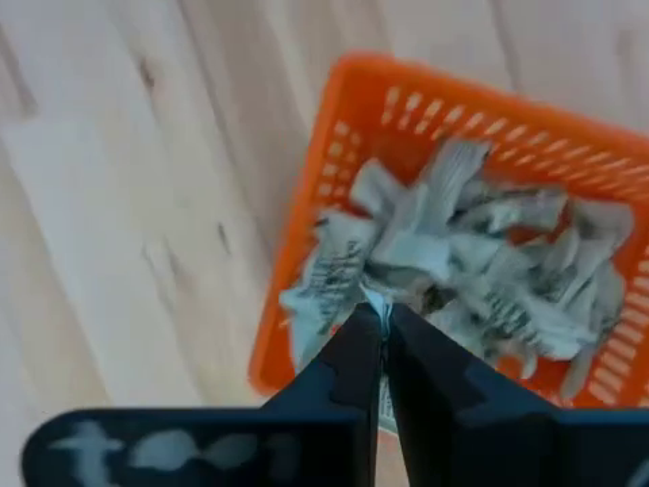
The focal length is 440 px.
1. If you stretched a string from point (34, 273) straight to the bin at pixel (518, 129), how long would it be? Don't use digits.
twenty-two centimetres
2. How far is point (473, 256) from where the picture was taken? Don't use digits.
sixteen centimetres
3. Report the depth value at the bin at pixel (518, 129). Don't use digits.
fourteen centimetres
